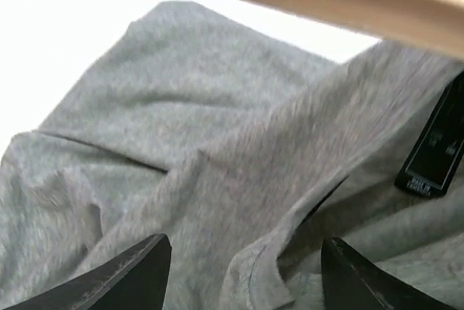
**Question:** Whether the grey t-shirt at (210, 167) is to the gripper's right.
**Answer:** No

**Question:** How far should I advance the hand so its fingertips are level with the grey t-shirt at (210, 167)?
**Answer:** The forward distance from the fingertips along the gripper's pointing direction to the grey t-shirt at (210, 167) is 5.6 cm.

